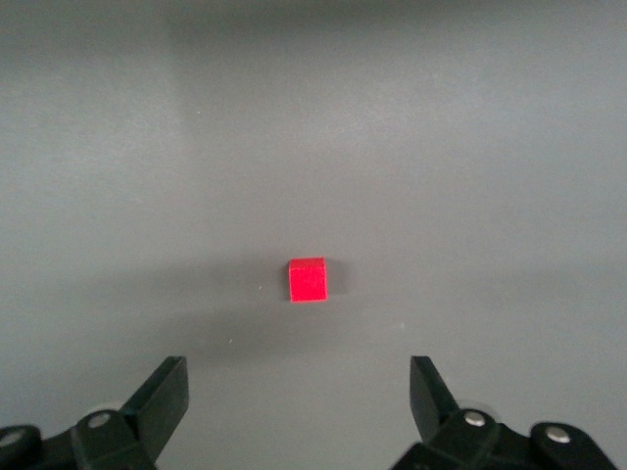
how far away is the red cube from the camera in this shot
A rough figure will do. Spell it out. Three hundred sixty-five millimetres
Set the gripper width for the red cube: how wide is it? A rough figure will do. Spell it out. Thirty-six millimetres
